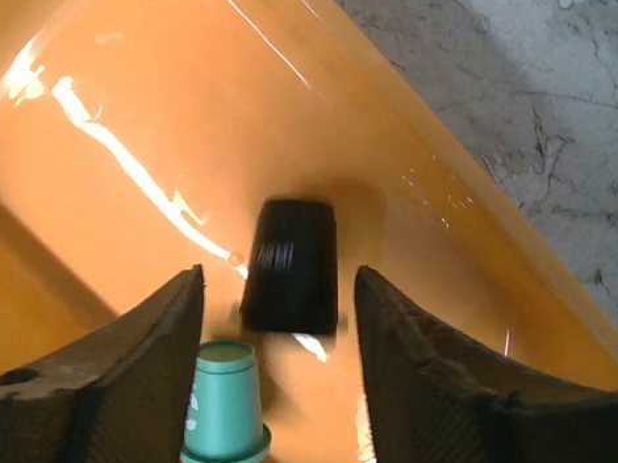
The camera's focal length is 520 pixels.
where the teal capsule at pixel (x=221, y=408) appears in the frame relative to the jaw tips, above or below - Below
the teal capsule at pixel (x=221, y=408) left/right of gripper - Left
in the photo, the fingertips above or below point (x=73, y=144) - Below
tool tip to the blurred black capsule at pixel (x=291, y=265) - 0.8 in
